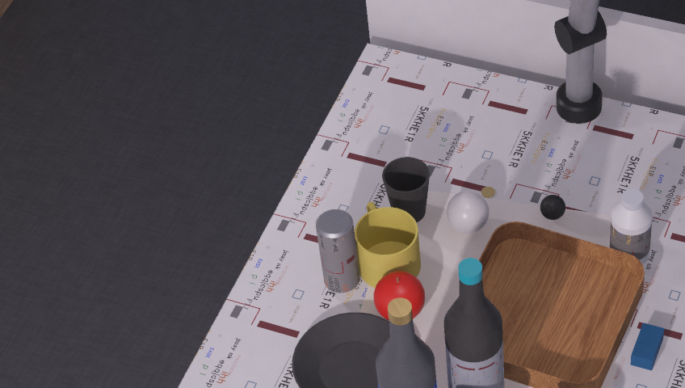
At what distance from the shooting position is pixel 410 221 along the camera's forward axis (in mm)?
2623

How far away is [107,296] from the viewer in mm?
3528

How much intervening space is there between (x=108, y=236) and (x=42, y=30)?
64.0 centimetres

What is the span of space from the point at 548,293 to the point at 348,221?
0.309 meters

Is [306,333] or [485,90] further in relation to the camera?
[485,90]

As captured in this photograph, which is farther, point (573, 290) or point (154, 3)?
point (154, 3)

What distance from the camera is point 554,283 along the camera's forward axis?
2.613 m

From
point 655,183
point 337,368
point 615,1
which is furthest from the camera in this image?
point 615,1

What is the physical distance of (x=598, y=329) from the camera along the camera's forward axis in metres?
2.553

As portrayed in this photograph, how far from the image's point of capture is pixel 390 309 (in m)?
2.233

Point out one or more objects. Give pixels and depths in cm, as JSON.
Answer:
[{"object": "tray", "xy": [559, 304], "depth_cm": 258.7}, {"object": "mug", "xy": [386, 243], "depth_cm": 268.6}]

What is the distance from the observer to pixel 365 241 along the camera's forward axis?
2.662 meters

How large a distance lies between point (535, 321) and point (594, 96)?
41.9 cm

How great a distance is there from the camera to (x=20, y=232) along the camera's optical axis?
365.4cm

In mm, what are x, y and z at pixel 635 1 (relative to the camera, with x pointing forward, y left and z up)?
(3938, -635, 418)

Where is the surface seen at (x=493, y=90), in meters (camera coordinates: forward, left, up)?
(2.878, -0.239, 0.165)

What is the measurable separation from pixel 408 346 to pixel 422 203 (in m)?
0.447

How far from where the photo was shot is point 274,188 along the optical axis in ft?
12.050
